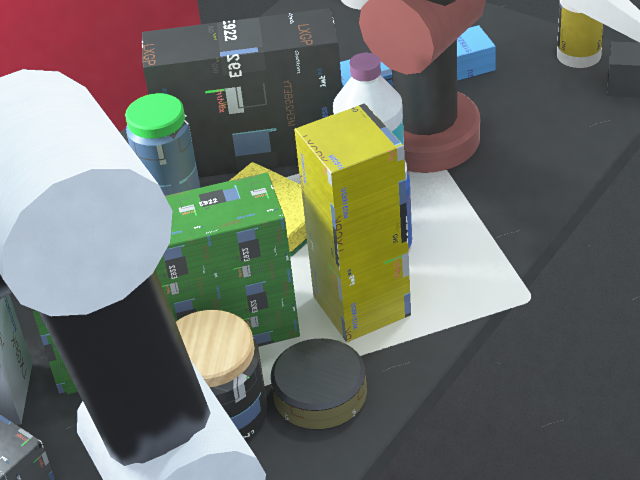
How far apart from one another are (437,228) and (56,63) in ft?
2.241

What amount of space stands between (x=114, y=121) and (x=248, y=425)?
2.886ft

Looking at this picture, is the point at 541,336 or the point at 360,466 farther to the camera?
the point at 541,336

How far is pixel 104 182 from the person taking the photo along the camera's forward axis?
0.758m

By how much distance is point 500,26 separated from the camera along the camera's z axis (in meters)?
1.621

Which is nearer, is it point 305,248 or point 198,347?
point 198,347

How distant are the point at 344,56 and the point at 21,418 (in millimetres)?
618

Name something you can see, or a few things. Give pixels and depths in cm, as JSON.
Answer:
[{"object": "box", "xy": [247, 84], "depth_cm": 137.8}]

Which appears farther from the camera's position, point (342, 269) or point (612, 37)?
point (612, 37)

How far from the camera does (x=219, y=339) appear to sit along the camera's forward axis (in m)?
1.146

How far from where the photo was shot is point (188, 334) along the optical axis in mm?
1153

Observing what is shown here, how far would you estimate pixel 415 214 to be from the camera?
1.385 m

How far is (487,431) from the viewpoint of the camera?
2.240m

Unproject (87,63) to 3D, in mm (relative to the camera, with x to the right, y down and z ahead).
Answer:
(-322, -245, 1854)

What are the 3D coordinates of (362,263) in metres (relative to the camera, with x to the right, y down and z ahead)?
(0.038, 0.021, 1.203)

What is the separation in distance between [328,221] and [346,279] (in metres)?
0.064

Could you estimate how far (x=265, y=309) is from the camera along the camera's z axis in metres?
1.234

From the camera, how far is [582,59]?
154.0 cm
